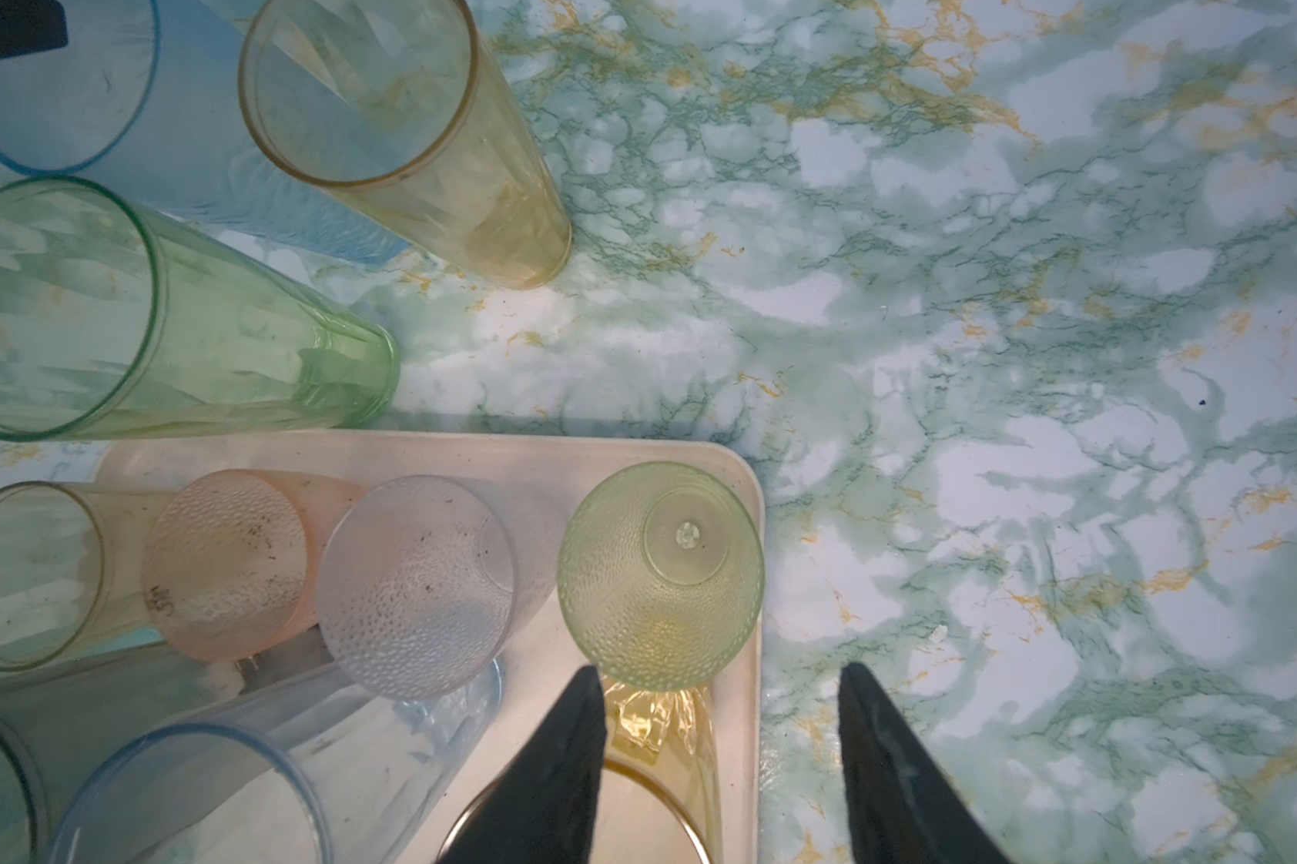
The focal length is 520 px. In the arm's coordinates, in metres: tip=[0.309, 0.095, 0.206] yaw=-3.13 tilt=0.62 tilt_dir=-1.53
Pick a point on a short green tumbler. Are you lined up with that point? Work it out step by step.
Short green tumbler: pixel (659, 581)
Spot straight below the gripper: (718, 587)
Gap right in the image ≈ -0.021 m
Gap up in the image ≈ 0.002 m
Image right, in the arm's axes = (cos(yaw), sin(yaw)) = (cos(-3.13), sin(-3.13)) = (-1.000, -0.012)
Image up, in the arm's axes = (-sin(yaw), cos(yaw)) = (0.012, -1.000)
Move = gap right × image right + gap up × image up = -0.021 × (-1.000, -0.012) + 0.002 × (0.012, -1.000) = (0.021, -0.002) m
New position = tip + move = (0.309, 0.095) + (0.021, -0.002) = (0.330, 0.093) m
Distance to move = √(0.021² + (-0.002)²) = 0.021 m
Lined up (within 0.02 m)? 0.021 ≥ 0.02, so no
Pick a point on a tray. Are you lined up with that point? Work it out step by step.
Tray: pixel (366, 457)
Spot straight below the gripper: (718, 587)
Gap right in the image ≈ -0.203 m
Gap up in the image ≈ 0.049 m
Image right, in the arm's axes = (cos(yaw), sin(yaw)) = (cos(-3.13), sin(-3.13)) = (-1.000, -0.012)
Image up, in the arm's axes = (-sin(yaw), cos(yaw)) = (0.012, -1.000)
Move = gap right × image right + gap up × image up = -0.203 × (-1.000, -0.012) + 0.049 × (0.012, -1.000) = (0.204, -0.047) m
New position = tip + move = (0.309, 0.095) + (0.204, -0.047) = (0.513, 0.048) m
Distance to move = √(0.204² + (-0.047)²) = 0.209 m
Lined up (within 0.02 m)? 0.209 ≥ 0.02, so no
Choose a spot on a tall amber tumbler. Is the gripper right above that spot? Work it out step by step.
Tall amber tumbler: pixel (346, 52)
Spot straight below the gripper: (718, 587)
Gap right in the image ≈ -0.142 m
Gap up in the image ≈ 0.187 m
Image right, in the arm's axes = (cos(yaw), sin(yaw)) = (cos(-3.13), sin(-3.13)) = (-1.000, -0.012)
Image up, in the arm's axes = (-sin(yaw), cos(yaw)) = (0.012, -1.000)
Move = gap right × image right + gap up × image up = -0.142 × (-1.000, -0.012) + 0.187 × (0.012, -1.000) = (0.144, -0.185) m
New position = tip + move = (0.309, 0.095) + (0.144, -0.185) = (0.453, -0.090) m
Distance to move = √(0.144² + (-0.185)²) = 0.234 m
Lined up (within 0.02 m)? 0.234 ≥ 0.02, so no
